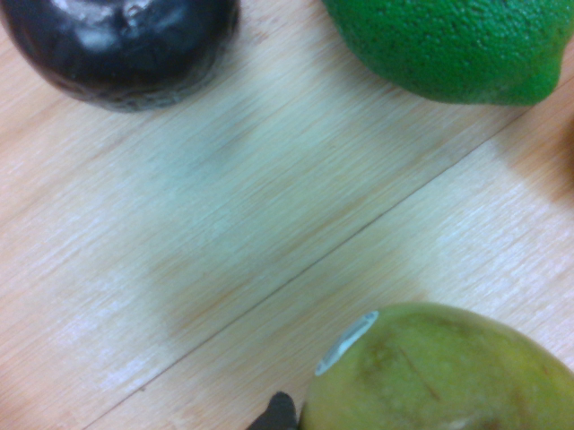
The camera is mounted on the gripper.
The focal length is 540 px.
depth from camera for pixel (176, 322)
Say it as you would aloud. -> one hundred eighty-six millimetres
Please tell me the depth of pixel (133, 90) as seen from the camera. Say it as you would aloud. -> one hundred forty-one millimetres
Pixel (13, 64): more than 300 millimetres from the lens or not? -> no
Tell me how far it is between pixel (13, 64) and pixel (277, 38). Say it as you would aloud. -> eighty-seven millimetres
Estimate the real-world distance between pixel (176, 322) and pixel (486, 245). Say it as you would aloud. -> one hundred thirteen millimetres
